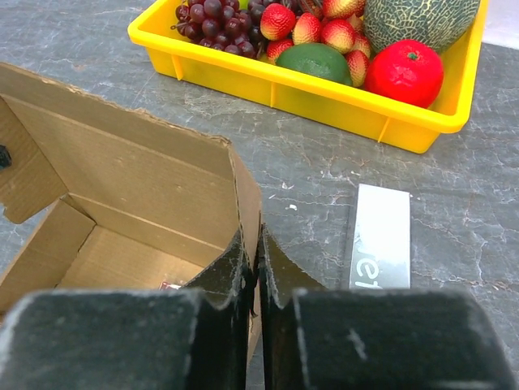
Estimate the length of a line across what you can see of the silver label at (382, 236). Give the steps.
Physical size ≈ 4.4 cm
Opposite edges: (353, 236), (409, 236)
Apparent size = 409 - 353 = 56 px
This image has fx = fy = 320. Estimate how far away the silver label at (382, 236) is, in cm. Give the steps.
Distance from the camera = focal length * physical size / apparent size = 320 * 4.4 / 56 = 25.1 cm
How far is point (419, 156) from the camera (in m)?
0.335
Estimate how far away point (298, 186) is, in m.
0.319
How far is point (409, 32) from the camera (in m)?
0.331
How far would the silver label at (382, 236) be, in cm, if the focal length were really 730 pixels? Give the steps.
Distance from the camera = focal length * physical size / apparent size = 730 * 4.4 / 56 = 57.4 cm
